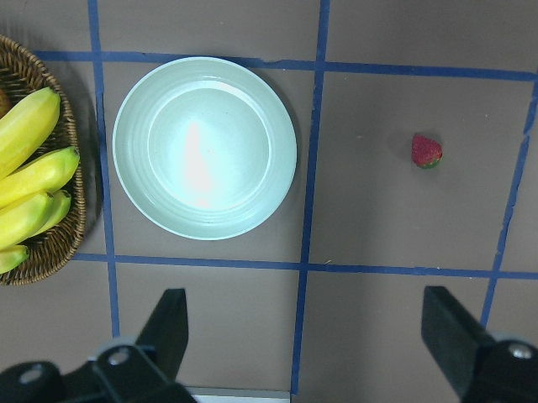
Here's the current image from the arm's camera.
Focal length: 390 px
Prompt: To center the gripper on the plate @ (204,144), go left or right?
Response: Left

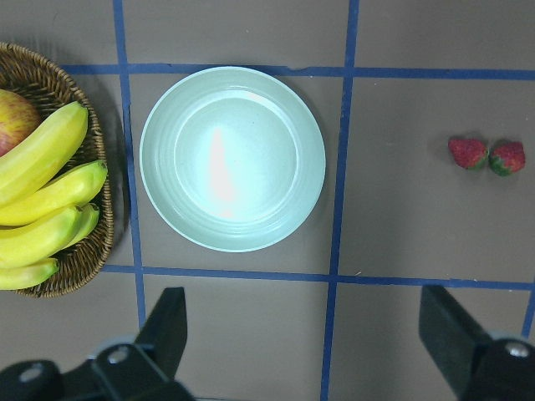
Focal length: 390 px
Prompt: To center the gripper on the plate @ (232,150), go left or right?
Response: Left

